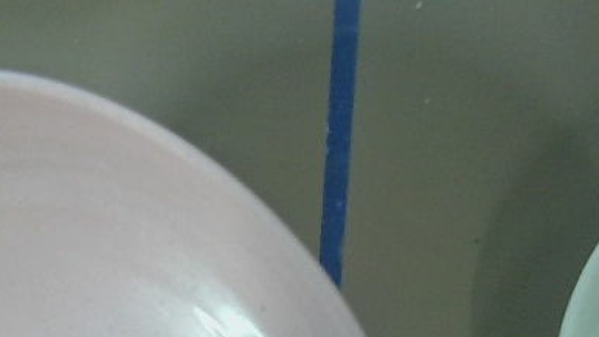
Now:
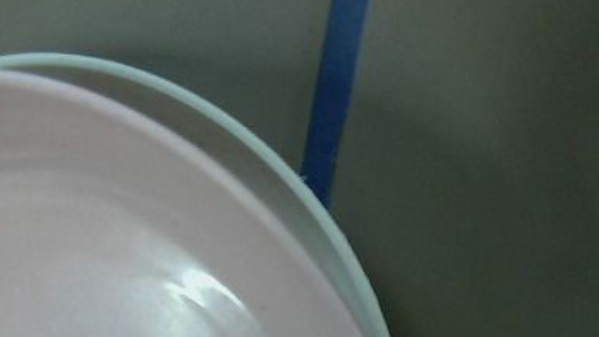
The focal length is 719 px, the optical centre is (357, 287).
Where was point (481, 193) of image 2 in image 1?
out of view
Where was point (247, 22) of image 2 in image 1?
out of view
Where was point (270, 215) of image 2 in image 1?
moved
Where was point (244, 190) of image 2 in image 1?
moved
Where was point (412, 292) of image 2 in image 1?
out of view
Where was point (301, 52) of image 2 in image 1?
out of view
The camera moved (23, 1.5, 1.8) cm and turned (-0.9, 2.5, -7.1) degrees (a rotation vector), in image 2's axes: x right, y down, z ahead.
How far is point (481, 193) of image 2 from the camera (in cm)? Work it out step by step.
Same point in image 1: out of view, so can't triangulate
Depth by eye ≈ 19.1 cm
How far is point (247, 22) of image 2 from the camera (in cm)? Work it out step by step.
Same point in image 1: out of view, so can't triangulate
Depth by eye ≈ 19.8 cm
